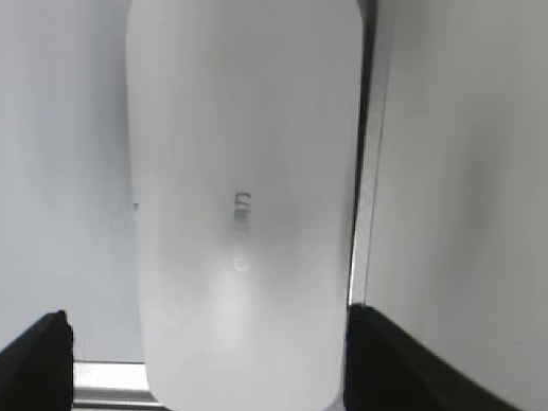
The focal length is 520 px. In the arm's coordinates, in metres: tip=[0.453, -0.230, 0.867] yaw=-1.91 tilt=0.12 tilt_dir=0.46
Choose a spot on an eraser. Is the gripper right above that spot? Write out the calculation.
Eraser: at (241, 212)
Going straight down, the gripper lands at: (216, 259)
Error right in the image ~ 0.008 m
Error up in the image ~ 0.016 m
Image right, in the arm's axes = (cos(yaw), sin(yaw)) = (cos(-1.91), sin(-1.91)) = (-0.333, -0.943)
Image up, in the arm's axes = (-sin(yaw), cos(yaw)) = (0.943, -0.333)
Move = error right * image right + error up * image up = 0.008 * (-0.333, -0.943) + 0.016 * (0.943, -0.333) = (0.012, -0.013) m
New position = tip + move = (0.453, -0.230) + (0.012, -0.013) = (0.465, -0.243) m
Distance to move = sqrt(0.012**2 + (-0.013)**2) = 0.018 m
Lined up (within 0.02 m)? 0.018 < 0.02, so yes
